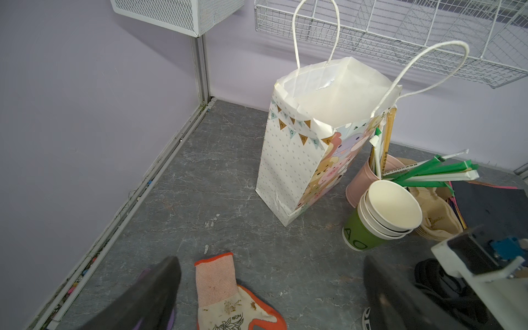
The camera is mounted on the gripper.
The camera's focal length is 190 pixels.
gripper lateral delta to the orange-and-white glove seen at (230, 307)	Left by 0.059 meters.
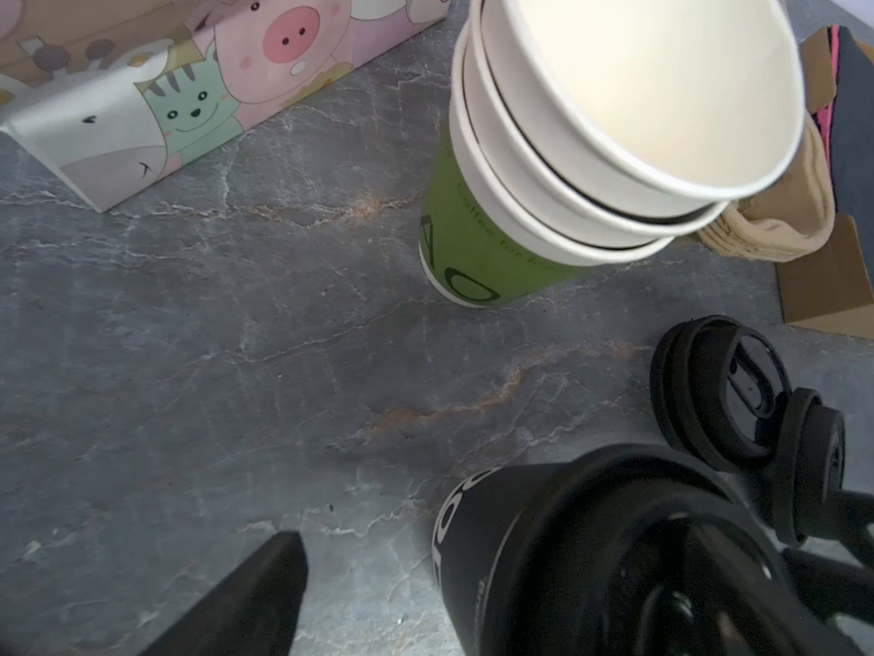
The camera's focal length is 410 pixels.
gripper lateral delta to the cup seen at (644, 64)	Right by 0.049 meters.
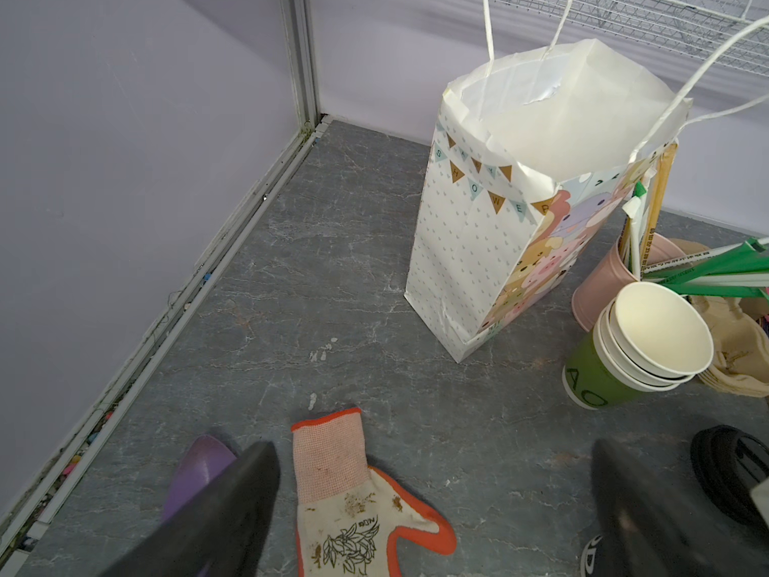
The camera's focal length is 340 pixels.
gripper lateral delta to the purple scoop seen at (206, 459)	Left by 0.201 meters.
